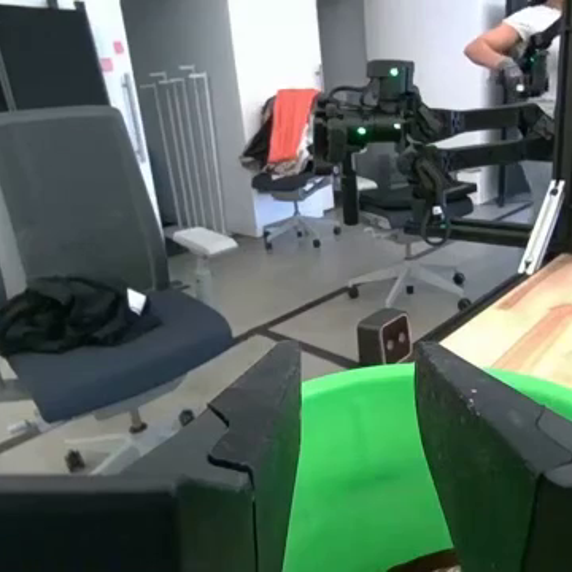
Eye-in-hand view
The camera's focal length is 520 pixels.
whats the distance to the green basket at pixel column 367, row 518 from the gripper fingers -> 14.3 centimeters
